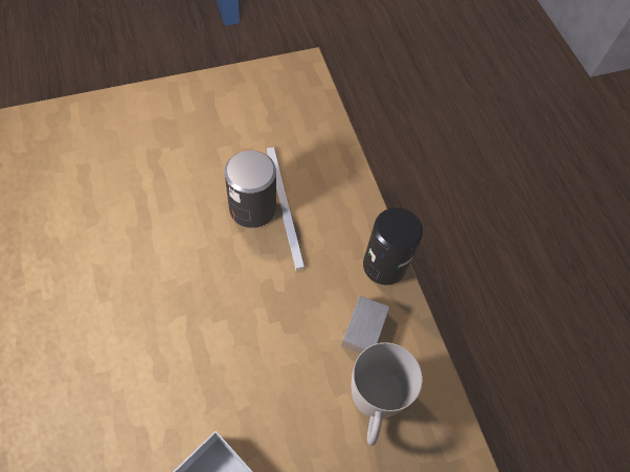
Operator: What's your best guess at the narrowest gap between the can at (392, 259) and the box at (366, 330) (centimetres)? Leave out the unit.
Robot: 3.8
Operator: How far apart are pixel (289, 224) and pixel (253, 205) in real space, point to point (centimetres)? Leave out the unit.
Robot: 8.3
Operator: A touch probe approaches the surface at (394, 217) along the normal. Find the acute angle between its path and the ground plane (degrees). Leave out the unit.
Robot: 90
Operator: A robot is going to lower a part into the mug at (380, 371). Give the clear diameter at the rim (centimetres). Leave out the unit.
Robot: 8.4
